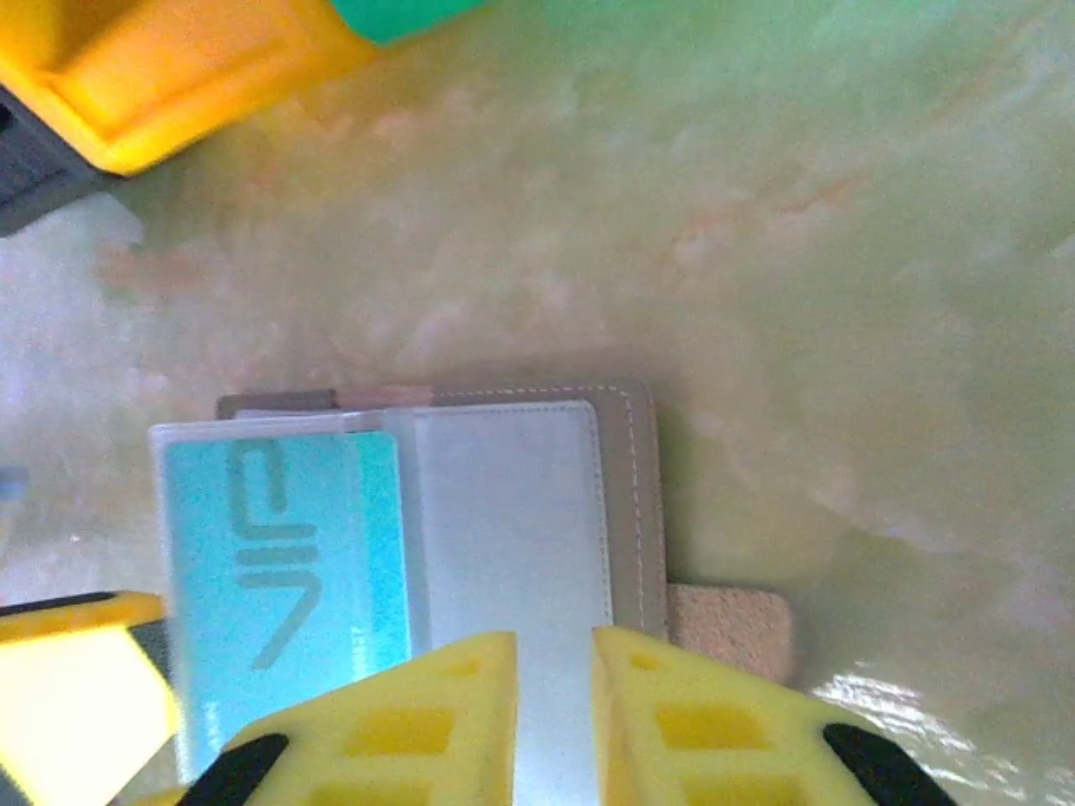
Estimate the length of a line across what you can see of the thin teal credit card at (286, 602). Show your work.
Actual span ~ 5.5 cm
Endpoints: (175, 609), (406, 595)
Span in the image = sqrt((406 - 175)**2 + (609 - 595)**2) = 231 px
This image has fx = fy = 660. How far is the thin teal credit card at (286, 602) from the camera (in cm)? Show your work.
Distance = focal length * actual span / span in the image = 660 * 5.5 / 231 = 15.7 cm
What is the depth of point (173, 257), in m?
0.239
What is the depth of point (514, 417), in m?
0.143
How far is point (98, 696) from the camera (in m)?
0.155
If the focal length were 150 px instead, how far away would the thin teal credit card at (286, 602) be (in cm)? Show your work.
Distance = focal length * actual span / span in the image = 150 * 5.5 / 231 = 3.6 cm
